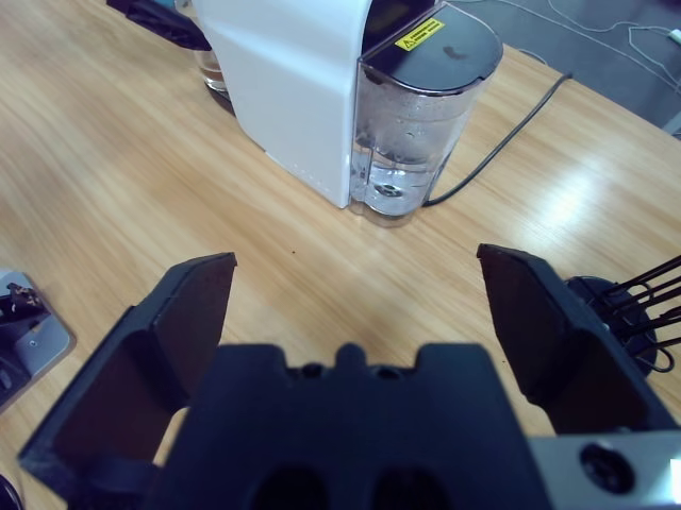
Input: Please report the distance between the lens and the table at (129, 181).
A: 522 millimetres
B: 359 millimetres
Output: B: 359 millimetres
Input: What depth would a depth sensor at the camera report for the spot at (422, 326)?
A: 769 millimetres
B: 484 millimetres
C: 305 millimetres
D: 1220 millimetres
Output: C: 305 millimetres
Input: How far is the spot at (352, 38) from where the picture was taken?
A: 198 millimetres
B: 97 millimetres
C: 68 millimetres
D: 138 millimetres
Output: A: 198 millimetres
Input: Compute the depth of the spot at (106, 256) in camera coordinates.
A: 456 millimetres
B: 319 millimetres
C: 223 millimetres
D: 156 millimetres
Output: B: 319 millimetres
